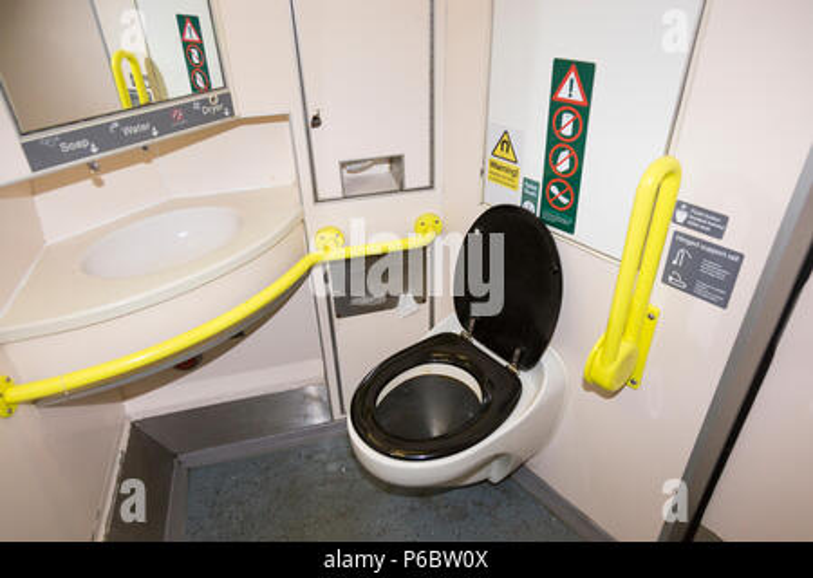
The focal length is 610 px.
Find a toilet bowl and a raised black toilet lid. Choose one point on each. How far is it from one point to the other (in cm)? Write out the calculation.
Toilet bowl: at (474, 369), depth ~ 145.8 cm
Raised black toilet lid: at (519, 284), depth ~ 138.6 cm
Offset in the image plane ~ 22.3 cm
Depth offset = 145.8 - 138.6 = 7.2 cm
Total distance = sqrt(offset in the image plane**2 + depth offset**2) = sqrt(22.3**2 + 7.2**2) = 23.4 cm
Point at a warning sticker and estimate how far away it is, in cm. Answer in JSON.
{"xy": [566, 141], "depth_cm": 121.3}
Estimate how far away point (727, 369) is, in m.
1.096
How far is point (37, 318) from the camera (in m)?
1.143
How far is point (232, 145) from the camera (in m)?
1.593
